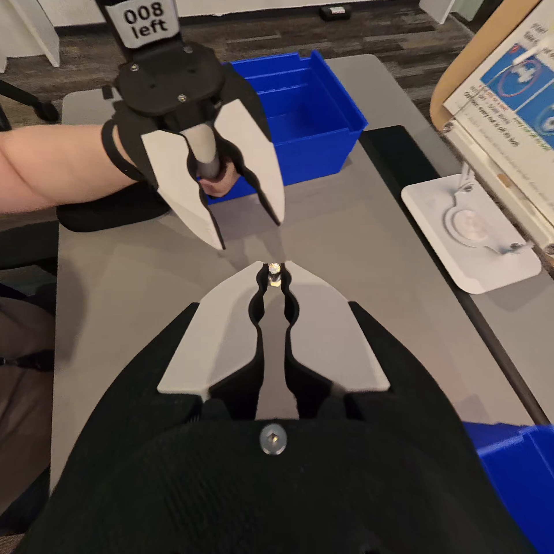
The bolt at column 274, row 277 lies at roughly one hundred forty-four millimetres from the camera.
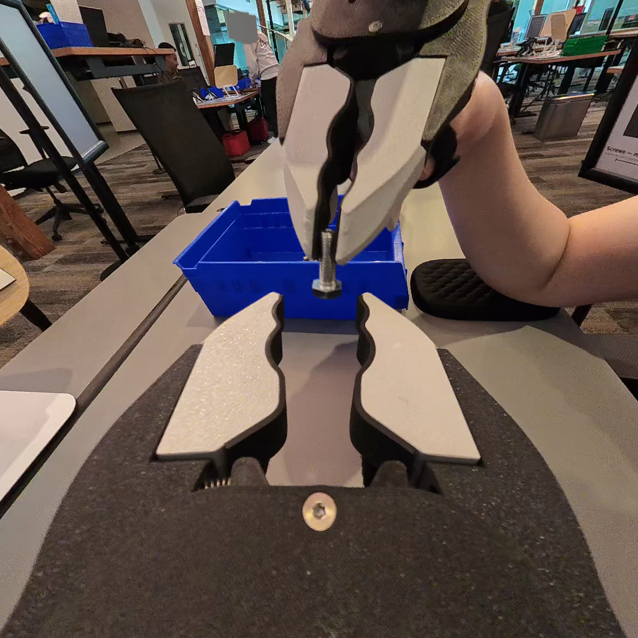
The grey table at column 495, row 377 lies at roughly three hundred three millimetres from the camera.
